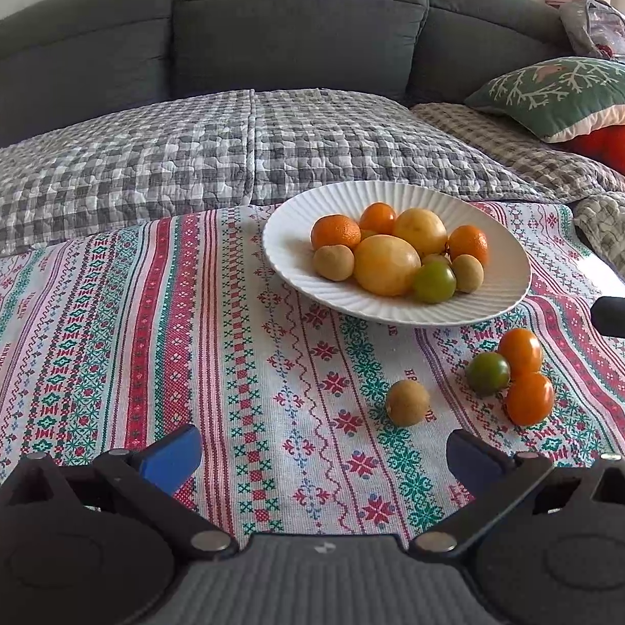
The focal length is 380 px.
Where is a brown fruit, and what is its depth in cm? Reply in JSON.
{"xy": [406, 403], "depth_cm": 20.4}
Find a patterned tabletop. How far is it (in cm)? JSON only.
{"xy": [130, 325], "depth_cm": 25.1}
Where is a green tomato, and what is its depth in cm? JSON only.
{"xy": [488, 372], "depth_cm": 22.0}
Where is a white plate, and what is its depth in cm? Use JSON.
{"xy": [505, 294], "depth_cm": 24.5}
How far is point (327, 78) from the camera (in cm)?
70.1
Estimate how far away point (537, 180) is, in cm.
43.0
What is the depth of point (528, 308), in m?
0.27
